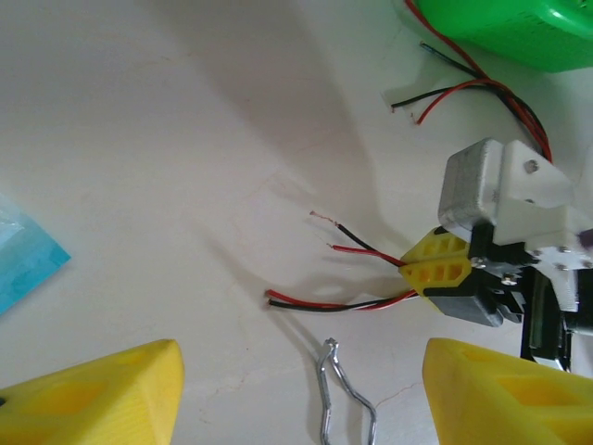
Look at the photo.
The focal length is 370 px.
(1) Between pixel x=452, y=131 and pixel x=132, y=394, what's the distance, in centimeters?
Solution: Approximately 30.6 cm.
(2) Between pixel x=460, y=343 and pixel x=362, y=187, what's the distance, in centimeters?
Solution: Approximately 18.5 cm.
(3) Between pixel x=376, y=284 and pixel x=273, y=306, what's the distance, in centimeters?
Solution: Approximately 8.1 cm.
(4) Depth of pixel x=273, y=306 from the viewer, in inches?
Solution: Around 9.1 in.
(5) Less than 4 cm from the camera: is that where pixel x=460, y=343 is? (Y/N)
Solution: N
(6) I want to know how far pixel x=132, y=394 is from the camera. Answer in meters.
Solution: Around 0.069 m.
